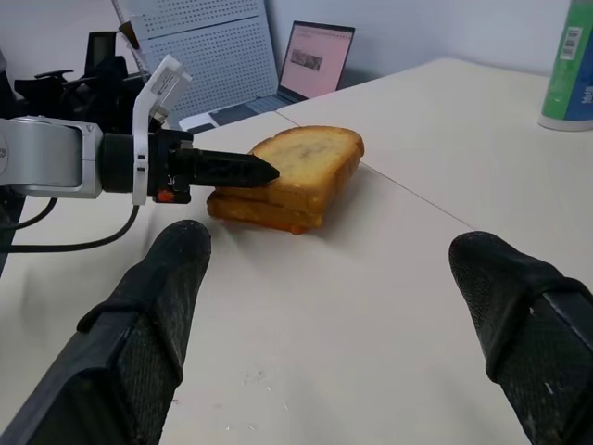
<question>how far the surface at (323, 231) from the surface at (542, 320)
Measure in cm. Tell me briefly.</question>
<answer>It's about 27 centimeters.</answer>
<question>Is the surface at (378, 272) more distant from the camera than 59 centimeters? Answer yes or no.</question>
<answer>No</answer>
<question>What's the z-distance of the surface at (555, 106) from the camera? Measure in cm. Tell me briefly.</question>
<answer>Roughly 42 centimeters.</answer>
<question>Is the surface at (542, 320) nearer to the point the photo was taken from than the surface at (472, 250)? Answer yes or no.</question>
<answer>Yes</answer>
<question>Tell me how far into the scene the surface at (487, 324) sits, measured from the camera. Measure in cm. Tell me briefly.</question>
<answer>The depth is 8 centimeters.</answer>
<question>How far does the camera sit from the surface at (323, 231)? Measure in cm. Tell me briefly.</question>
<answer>The depth is 34 centimeters.</answer>
